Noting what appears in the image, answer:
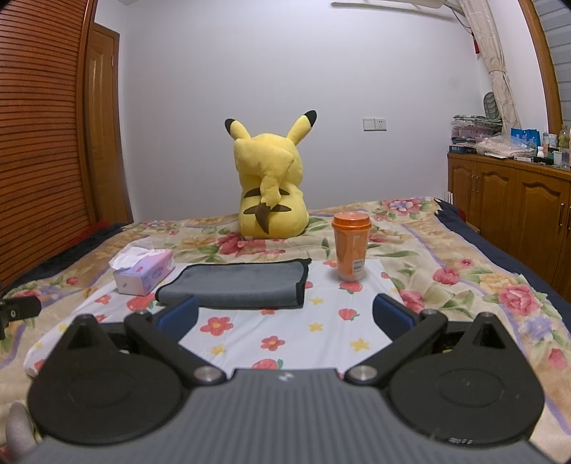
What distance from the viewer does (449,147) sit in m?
1.634

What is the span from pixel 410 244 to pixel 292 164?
1.500 feet

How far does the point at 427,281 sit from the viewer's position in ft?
1.669

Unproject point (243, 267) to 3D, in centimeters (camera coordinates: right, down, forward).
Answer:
(-10.5, 7.7, 62.0)

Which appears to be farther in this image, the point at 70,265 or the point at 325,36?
the point at 325,36

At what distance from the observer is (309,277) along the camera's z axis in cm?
56.9

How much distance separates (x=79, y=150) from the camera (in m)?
0.813

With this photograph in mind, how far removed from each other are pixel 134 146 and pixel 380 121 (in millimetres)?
1876

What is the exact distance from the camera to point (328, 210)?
1.101 m

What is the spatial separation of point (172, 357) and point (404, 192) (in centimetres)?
198.0

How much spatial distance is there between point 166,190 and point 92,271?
1356mm

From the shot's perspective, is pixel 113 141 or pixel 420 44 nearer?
pixel 420 44

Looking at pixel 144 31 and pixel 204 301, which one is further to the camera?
pixel 144 31

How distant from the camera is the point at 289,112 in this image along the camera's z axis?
166.8cm

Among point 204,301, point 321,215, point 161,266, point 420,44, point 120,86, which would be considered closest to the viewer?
point 204,301

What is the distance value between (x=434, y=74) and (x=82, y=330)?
2.195 meters

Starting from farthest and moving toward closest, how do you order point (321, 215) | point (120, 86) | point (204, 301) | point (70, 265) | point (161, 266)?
1. point (120, 86)
2. point (321, 215)
3. point (70, 265)
4. point (161, 266)
5. point (204, 301)

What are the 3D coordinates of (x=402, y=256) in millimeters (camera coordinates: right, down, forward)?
(302, 57, 651)

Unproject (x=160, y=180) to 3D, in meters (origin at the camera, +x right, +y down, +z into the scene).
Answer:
(-0.987, -0.420, 1.854)

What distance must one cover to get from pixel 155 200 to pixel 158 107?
2.414 feet

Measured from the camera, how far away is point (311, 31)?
57.52 inches

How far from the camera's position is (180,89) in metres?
1.624

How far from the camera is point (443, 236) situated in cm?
76.3
